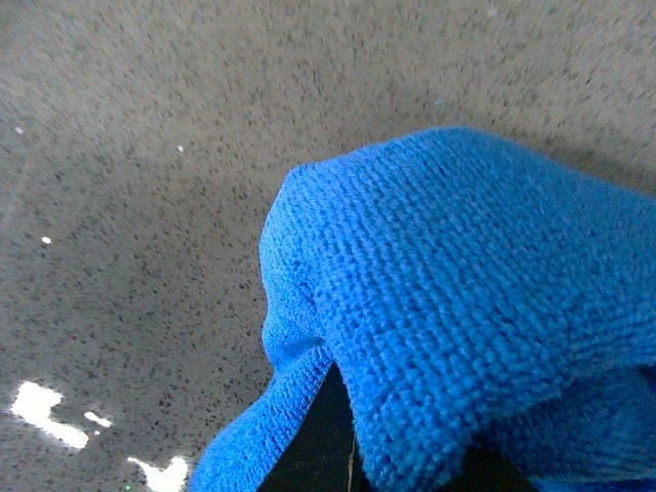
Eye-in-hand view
Compute the depth of point (265, 104) in camera coordinates.
224 millimeters
Where in the image can you see any bright wet patches? Write "N/A" for anything that's not in the picture.
(41, 402)
At which pixel can you see the towel, and how far away, in millimeters? Write "N/A" for anything that's not in the picture.
(460, 288), 63 millimeters
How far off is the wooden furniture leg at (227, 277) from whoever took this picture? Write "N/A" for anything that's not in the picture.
N/A
